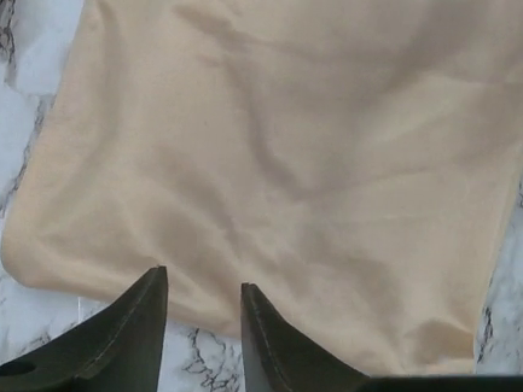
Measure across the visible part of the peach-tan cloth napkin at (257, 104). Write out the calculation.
Physical size ≈ 25.5 cm
Opposite edges: (70, 55), (520, 173)
Size in pixels = √((520 − 70)² + (173 − 55)²) = 465 px
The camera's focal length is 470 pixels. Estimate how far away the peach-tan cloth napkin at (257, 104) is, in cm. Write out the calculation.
Depth = focal length × physical size ÷ size in pixels = 470 × 25.5 ÷ 465 = 25.8 cm
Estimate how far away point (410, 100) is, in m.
0.258
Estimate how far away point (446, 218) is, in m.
0.260
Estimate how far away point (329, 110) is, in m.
0.256
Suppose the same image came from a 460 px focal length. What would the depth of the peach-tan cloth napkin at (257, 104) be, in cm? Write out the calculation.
Depth = focal length × physical size ÷ size in pixels = 460 × 25.5 ÷ 465 = 25.2 cm
